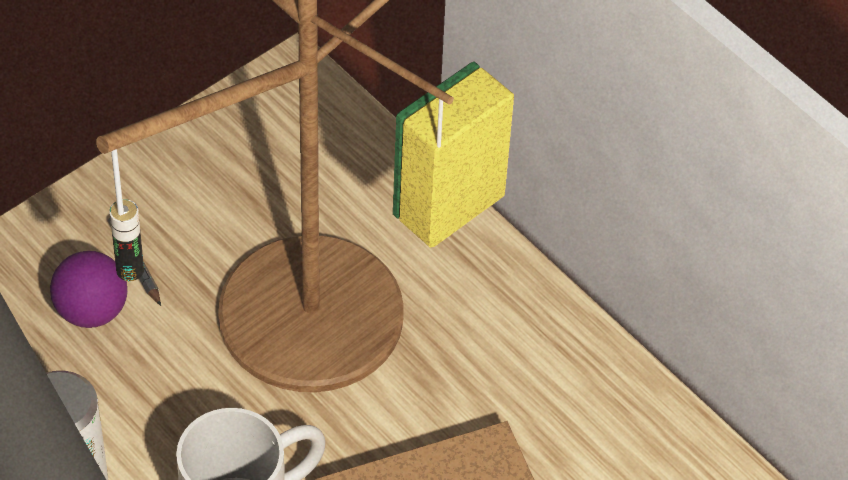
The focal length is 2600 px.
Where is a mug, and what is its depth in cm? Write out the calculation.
Location: (243, 448)
Opposite edges: (178, 444), (324, 444)
Size in the image = 324 - 178 = 146 px
Physical size ≈ 10.6 cm
Depth = focal length · physical size / size in the image = 2600 · 10.6 / 146 = 188.8 cm
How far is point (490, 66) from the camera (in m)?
2.258
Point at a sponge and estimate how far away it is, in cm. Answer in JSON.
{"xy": [461, 159], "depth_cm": 166.6}
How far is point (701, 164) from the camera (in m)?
2.068
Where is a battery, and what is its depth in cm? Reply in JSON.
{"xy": [127, 241], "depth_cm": 166.4}
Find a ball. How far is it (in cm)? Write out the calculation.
Location: (88, 289)
Opposite edges: (68, 256), (106, 323)
Size in the image = √((106 - 68)² + (323 - 256)²) = 77 px
Physical size ≈ 5.6 cm
Depth = focal length · physical size / size in the image = 2600 · 5.6 / 77 = 189.1 cm
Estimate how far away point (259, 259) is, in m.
1.953
